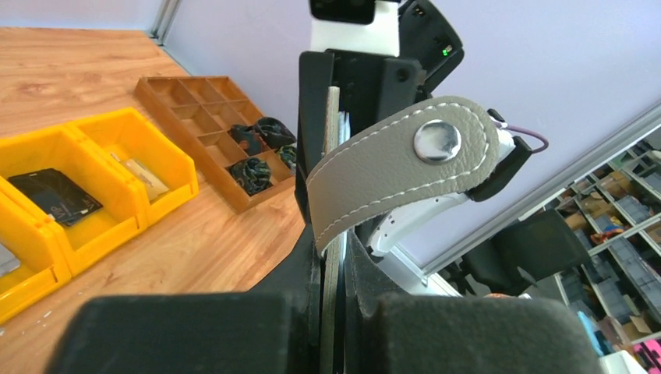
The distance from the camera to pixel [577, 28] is 25.9 inches.
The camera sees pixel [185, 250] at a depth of 21.8 inches.
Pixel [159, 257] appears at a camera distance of 20.4 inches.
